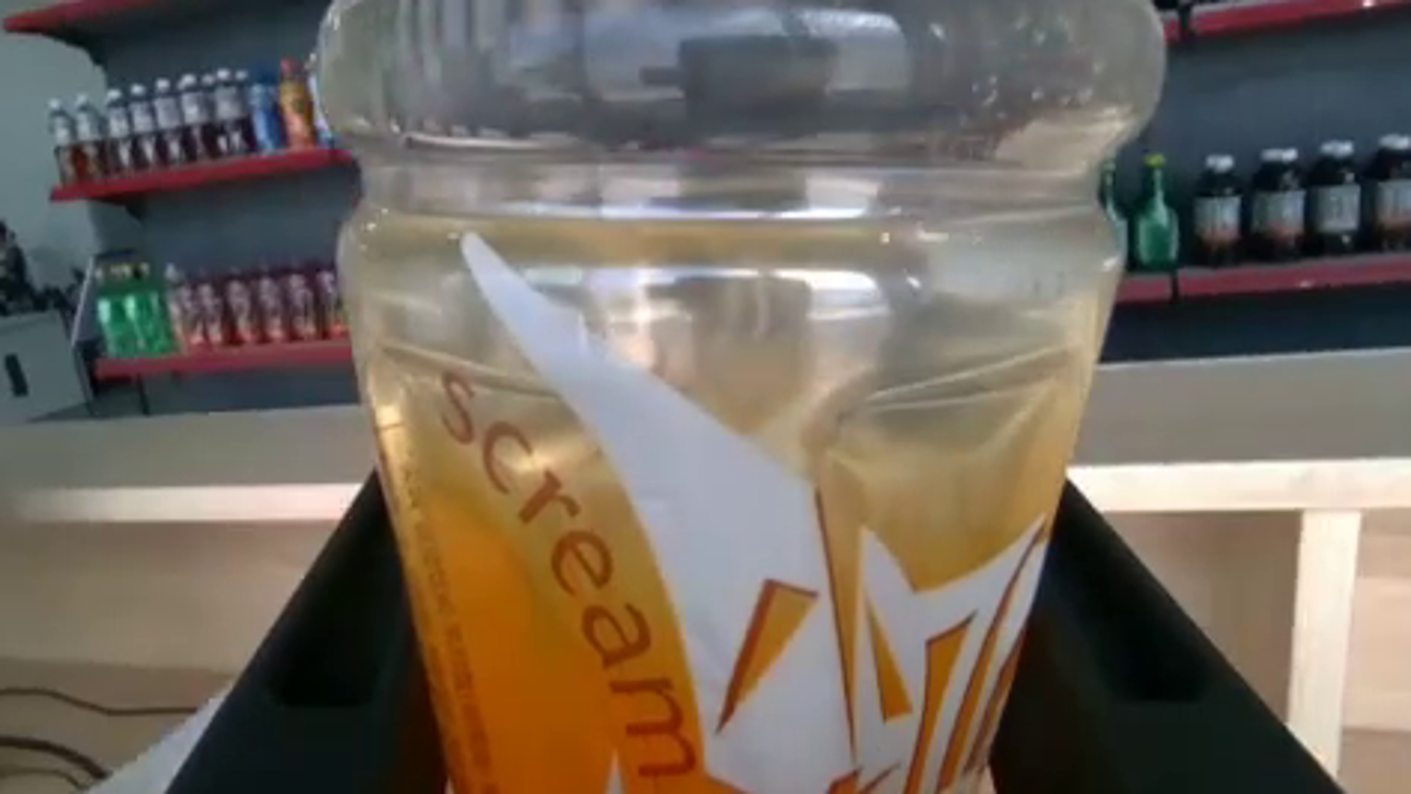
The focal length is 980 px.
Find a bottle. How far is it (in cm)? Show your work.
Location: (1218, 189)
Edge pixels: (1218, 156), (1218, 267)
Size in pixels = 267 - 156 = 111 px
Real size: about 17.5 cm
Depth = focal length * real size / size in pixels = 980 * 17.5 / 111 = 154.5 cm
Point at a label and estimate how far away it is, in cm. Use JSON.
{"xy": [1331, 198], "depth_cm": 147.7}
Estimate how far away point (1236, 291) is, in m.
1.653
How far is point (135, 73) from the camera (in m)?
2.093
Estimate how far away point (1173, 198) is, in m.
1.608
